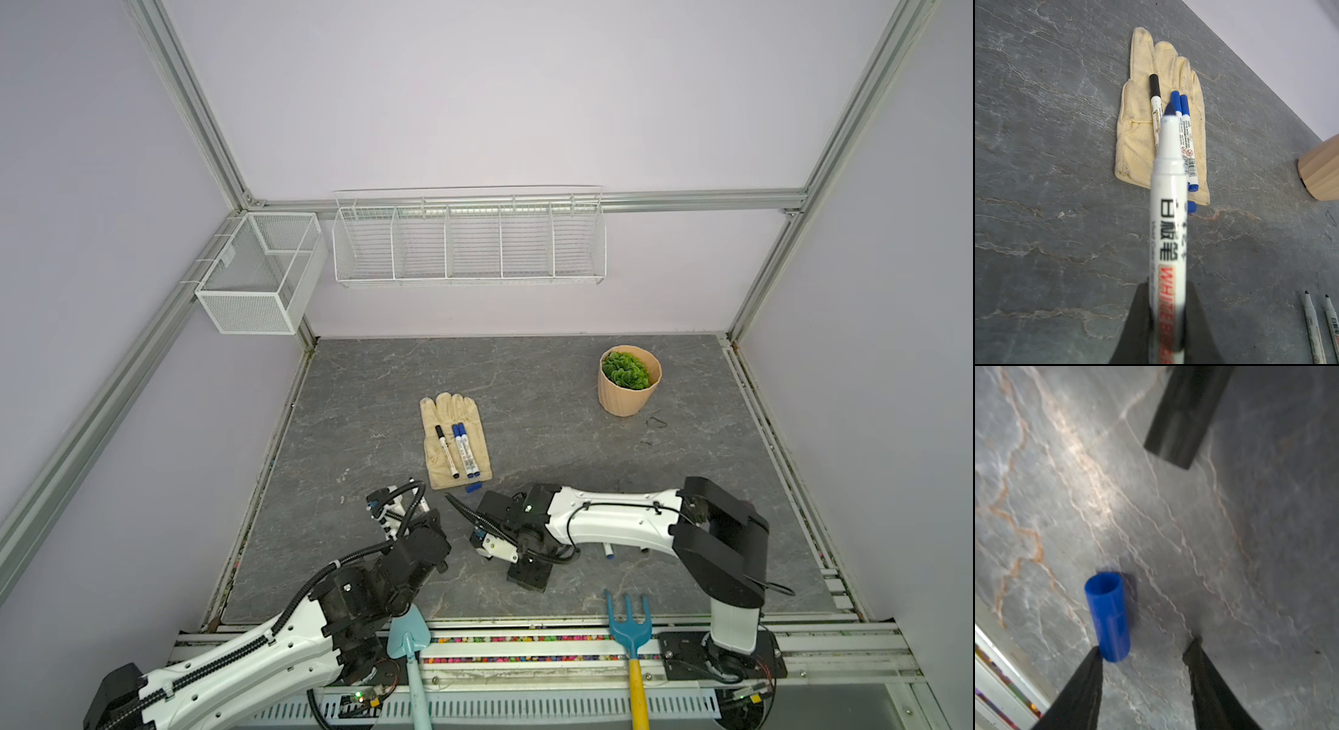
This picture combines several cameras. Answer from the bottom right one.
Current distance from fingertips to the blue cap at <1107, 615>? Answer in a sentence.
The fingertips are 3.3 cm from the blue cap at <1107, 615>.

